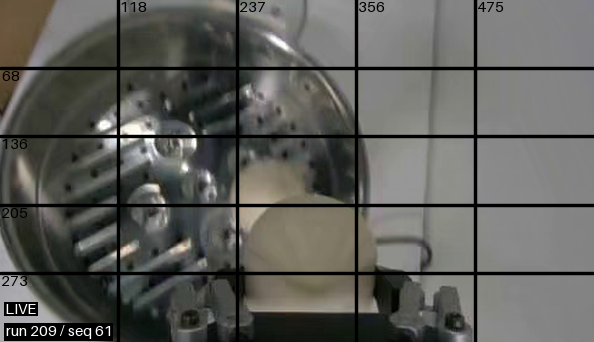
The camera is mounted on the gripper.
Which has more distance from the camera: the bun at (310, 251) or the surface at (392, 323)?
Farther: the bun at (310, 251)
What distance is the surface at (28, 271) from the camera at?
The camera is 27.6 centimeters from the surface at (28, 271).
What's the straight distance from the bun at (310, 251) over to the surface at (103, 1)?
Just about 55.6 centimeters.
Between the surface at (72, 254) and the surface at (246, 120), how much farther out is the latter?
The surface at (246, 120) is 7.6 centimeters farther back.
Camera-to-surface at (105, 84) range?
39.4 centimeters or so.
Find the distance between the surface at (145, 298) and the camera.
Roughly 35.2 centimeters.
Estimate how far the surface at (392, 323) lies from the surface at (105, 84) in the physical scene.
36.2 centimeters or so.
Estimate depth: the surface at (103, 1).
The camera is 58.5 centimeters from the surface at (103, 1).
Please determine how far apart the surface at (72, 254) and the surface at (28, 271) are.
Best guess: 7.2 centimeters.
